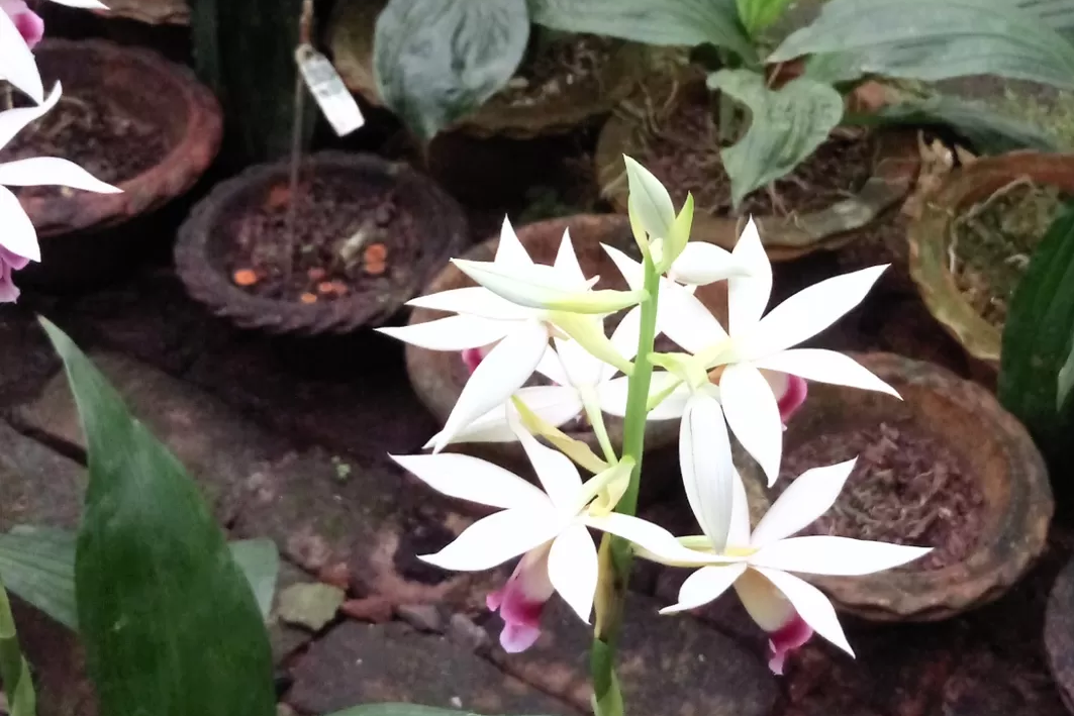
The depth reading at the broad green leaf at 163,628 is 1.0 m.
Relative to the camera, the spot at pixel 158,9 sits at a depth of 1.7 m.
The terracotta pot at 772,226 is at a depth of 1.5 m.
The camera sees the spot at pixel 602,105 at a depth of 1.6 m.
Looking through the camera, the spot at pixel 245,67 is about 1.6 m away.
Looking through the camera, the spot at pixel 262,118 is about 1.7 m away.
